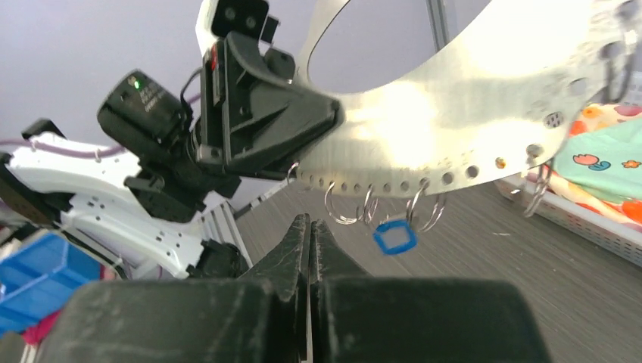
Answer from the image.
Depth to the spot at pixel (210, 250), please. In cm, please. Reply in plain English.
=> The distance between the lens and the spot at pixel (210, 250) is 53.2 cm.
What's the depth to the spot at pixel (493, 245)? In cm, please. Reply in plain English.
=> The spot at pixel (493, 245) sits 49.4 cm from the camera.
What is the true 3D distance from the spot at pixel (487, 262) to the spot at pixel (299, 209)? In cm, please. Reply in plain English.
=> Measured in 3D, the distance from the spot at pixel (487, 262) to the spot at pixel (299, 209) is 38.8 cm.
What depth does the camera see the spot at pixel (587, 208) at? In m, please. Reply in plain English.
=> Measured from the camera, the spot at pixel (587, 208) is 0.375 m away.
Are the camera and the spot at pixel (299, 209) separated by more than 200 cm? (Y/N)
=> N
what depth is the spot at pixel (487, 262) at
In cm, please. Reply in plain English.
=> From the lens, the spot at pixel (487, 262) is about 48.0 cm away.
